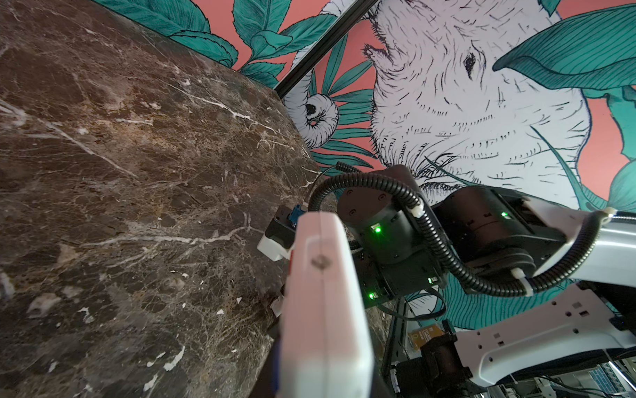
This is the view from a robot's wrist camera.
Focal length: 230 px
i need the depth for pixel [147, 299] ~0.215 meters.
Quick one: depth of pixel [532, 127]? ~0.567 meters.
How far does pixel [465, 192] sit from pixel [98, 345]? ~0.332 meters.
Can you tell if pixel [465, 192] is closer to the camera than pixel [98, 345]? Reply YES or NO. NO.
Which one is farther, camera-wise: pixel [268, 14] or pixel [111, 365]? Pixel [268, 14].
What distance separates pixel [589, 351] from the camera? ~0.304 meters.
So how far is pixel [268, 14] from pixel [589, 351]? ~0.806 meters.
